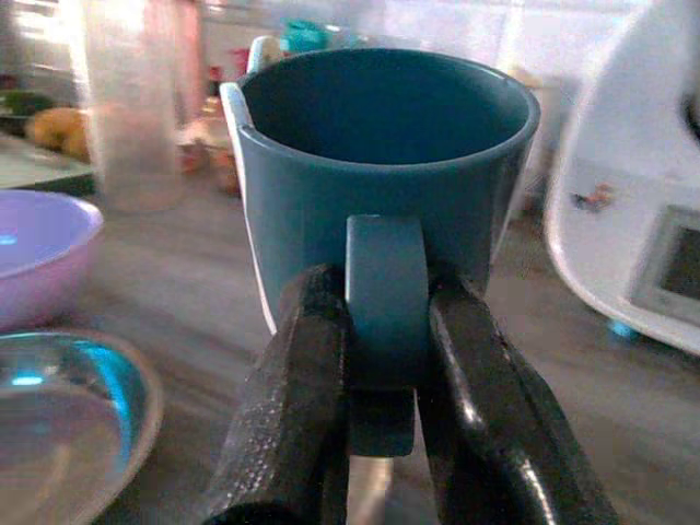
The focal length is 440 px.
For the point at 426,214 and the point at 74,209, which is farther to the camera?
the point at 74,209

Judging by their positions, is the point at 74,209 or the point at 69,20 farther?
the point at 69,20

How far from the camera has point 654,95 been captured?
12.67 inches

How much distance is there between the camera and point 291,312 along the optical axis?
7.5 cm

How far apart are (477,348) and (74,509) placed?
17.2cm

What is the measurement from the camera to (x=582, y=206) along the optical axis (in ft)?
1.03

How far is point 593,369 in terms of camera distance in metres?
0.27

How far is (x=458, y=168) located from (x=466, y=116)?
0.07 meters

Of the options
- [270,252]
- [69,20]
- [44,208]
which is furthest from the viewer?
[69,20]

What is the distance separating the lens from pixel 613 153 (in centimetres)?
31.8

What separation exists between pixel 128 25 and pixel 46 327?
267 mm

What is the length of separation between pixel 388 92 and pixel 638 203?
23.8 centimetres

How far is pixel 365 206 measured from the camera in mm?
86

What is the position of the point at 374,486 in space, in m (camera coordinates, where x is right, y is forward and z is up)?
(0.011, 0.181, -0.095)

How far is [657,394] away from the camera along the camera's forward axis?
0.25 metres

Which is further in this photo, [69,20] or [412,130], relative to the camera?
[69,20]

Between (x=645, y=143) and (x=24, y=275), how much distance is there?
15.57 inches

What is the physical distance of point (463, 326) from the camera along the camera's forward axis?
68 millimetres

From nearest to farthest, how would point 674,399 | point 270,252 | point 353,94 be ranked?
point 270,252
point 353,94
point 674,399

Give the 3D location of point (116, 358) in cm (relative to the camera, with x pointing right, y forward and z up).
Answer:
(-11.1, 21.1, -4.9)

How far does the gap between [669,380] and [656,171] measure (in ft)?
0.46

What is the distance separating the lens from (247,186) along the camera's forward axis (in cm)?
10.5

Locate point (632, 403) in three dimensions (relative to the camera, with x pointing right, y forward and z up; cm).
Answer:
(15.9, 24.5, -8.3)
